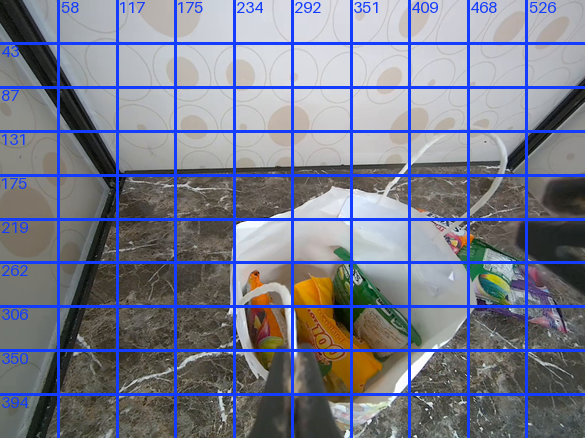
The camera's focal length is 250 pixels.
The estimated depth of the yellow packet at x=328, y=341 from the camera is 300 millimeters.
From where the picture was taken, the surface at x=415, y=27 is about 487 millimeters away.
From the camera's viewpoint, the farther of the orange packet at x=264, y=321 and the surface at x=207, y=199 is the surface at x=207, y=199.
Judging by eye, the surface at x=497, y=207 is 672 millimeters from the camera.
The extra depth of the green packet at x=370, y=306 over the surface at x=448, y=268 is 54 millimeters.
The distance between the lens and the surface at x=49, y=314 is 423 millimeters.
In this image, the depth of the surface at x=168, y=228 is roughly 523 millimeters.
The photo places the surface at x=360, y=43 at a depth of 496 millimeters.
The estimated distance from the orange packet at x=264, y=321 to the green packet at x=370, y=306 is 133 millimeters.
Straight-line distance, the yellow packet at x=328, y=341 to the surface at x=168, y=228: 399 millimeters.
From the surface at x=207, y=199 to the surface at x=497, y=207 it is 769 millimeters.
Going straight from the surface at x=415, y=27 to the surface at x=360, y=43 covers 111 millimeters.
